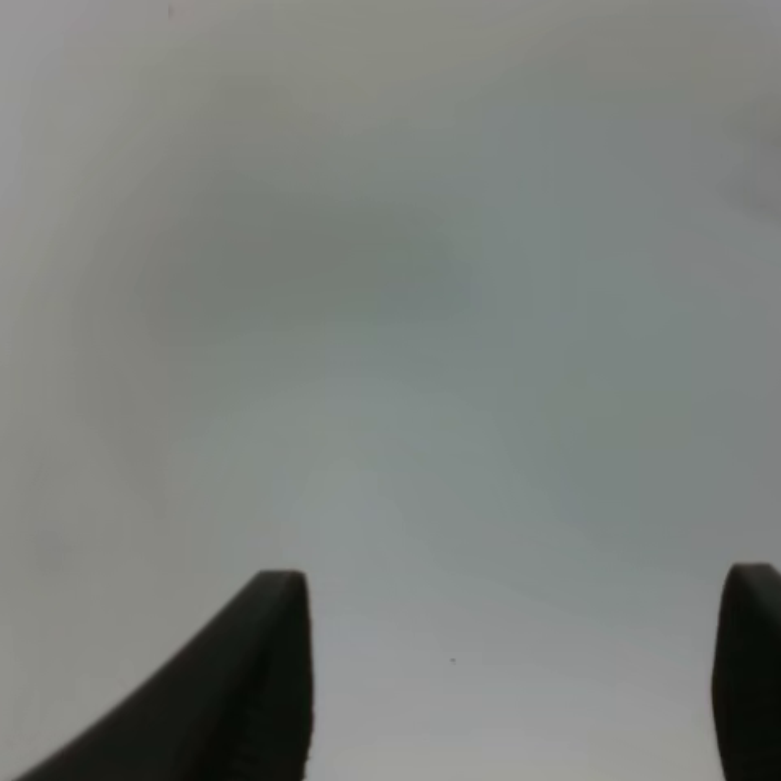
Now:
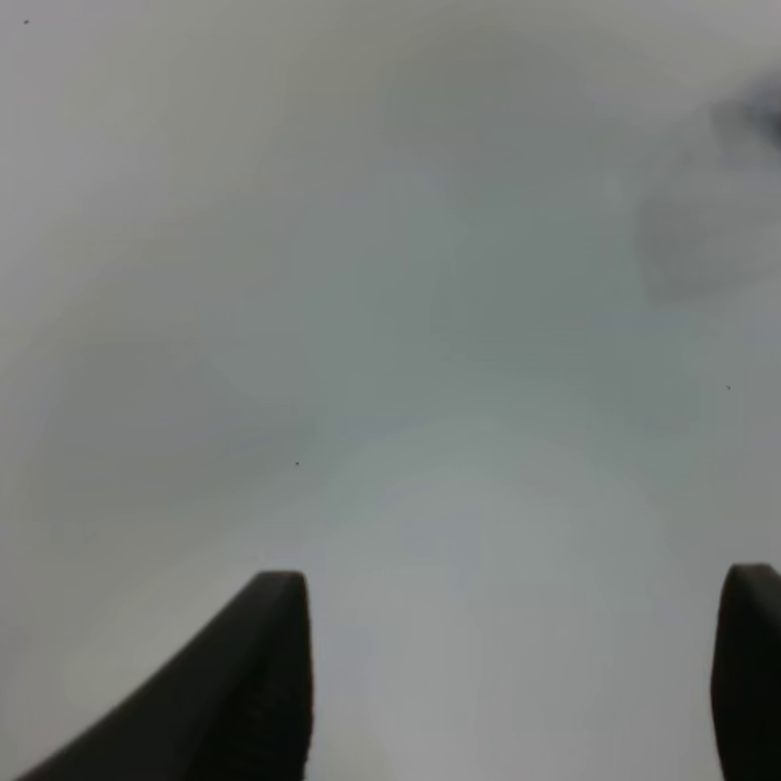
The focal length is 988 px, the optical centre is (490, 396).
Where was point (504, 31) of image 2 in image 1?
[771, 41]
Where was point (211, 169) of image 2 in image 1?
[400, 235]
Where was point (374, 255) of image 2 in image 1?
[592, 382]
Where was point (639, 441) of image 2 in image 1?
out of view
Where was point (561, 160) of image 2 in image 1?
out of view
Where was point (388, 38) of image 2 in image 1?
[622, 44]
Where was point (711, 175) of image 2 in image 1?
out of view
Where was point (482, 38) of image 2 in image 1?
[743, 50]
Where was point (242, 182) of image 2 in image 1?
[436, 257]
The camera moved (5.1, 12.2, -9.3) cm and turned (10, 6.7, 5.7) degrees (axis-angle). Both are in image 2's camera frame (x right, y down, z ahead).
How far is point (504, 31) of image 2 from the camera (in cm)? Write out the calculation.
Same point in image 1: (771, 41)
Lens distortion: small
Without the rotation = (771, 41) rotated by (-10, -6.7, -5.7) degrees = (614, 213)
Parallax in y = 213 - 31 = 182 px
Pixels from centre = 213 - 396 = -183 px
Depth = (focal length · move down - pixels from centre · move ahead) / parallax = (988 · 12.2 - (-183) · (-9.3)) / 182 = (12053.6 - 1701.9) / 182 = 10351.7 / 182 = 56.9 cm
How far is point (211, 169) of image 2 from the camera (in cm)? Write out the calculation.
Same point in image 1: (400, 235)
Lens distortion: small
Without the rotation = (400, 235) rotated by (-10, -6.7, -5.7) degrees = (276, 423)
Parallax in y = 423 - 169 = 254 px
Pixels from centre = 423 - 396 = 27 px
Depth = (focal length · move down - pixels from centre · move ahead) / parallax = (988 · 12.2 - 27 · (-9.3)) / 254 = (12053.6 - (-251.1)) / 254 = 12304.7 / 254 = 48.4 cm
